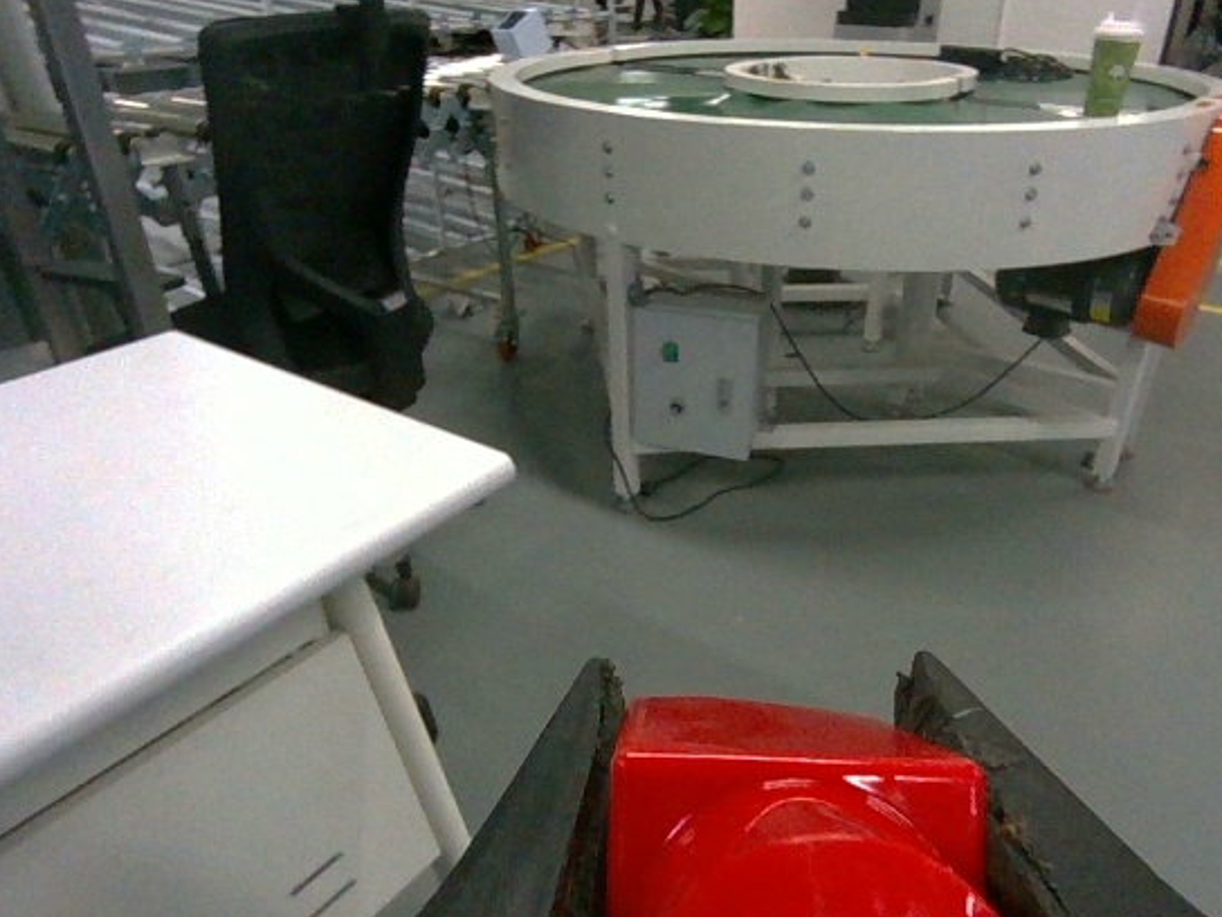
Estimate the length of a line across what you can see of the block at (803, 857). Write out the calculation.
Physical span ≈ 3.0 cm
Edges: (607, 857), (985, 857)
Apparent span = 985 - 607 = 378 px
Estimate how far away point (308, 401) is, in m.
0.771
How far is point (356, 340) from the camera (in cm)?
160.0
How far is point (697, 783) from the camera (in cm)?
7.5
